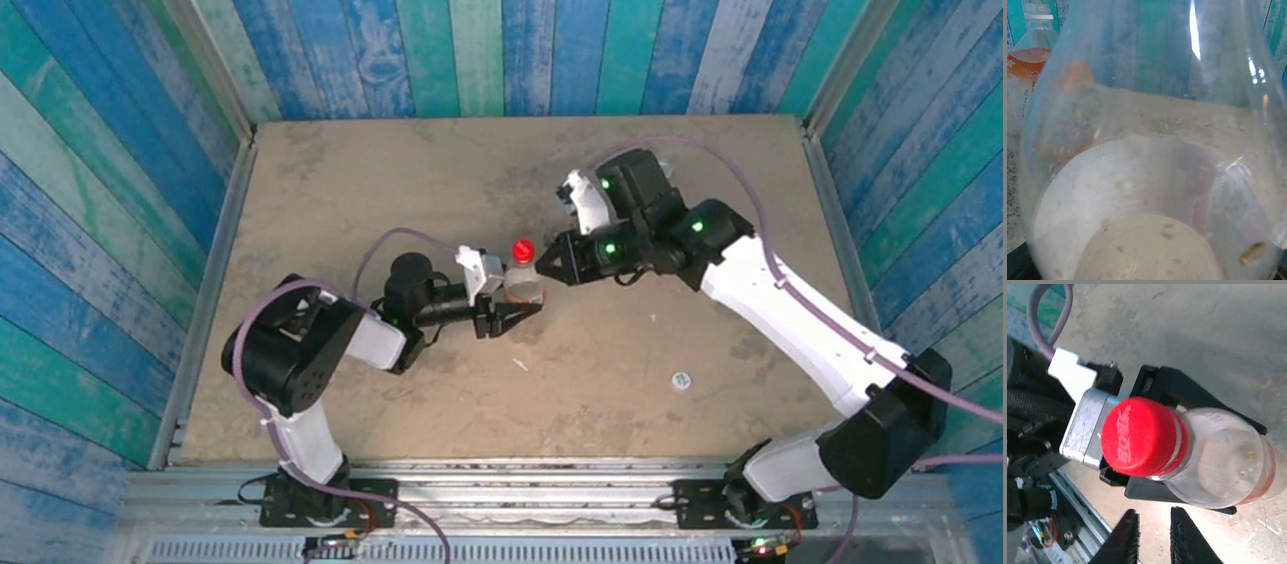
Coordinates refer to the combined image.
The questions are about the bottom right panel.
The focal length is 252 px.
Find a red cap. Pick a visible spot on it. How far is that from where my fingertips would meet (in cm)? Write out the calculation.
Where the fingertips would meet: at (1155, 521), depth ≈ 9.6 cm
Red cap: at (1136, 436), depth ≈ 8.8 cm
Forward = object depth - fingertip depth = 8.8 - 9.6 = -0.8 cm
Right of the fingertips ≈ -0.7 cm
Down from the fingertips ≈ -3.3 cm
Straight-line distance = √(forward² + right² + down²) = √((-0.8)² + (-0.7)² + (-3.3)²) = 3.5 cm
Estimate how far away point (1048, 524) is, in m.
0.483
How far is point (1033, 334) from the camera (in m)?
0.160
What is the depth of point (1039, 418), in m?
0.201
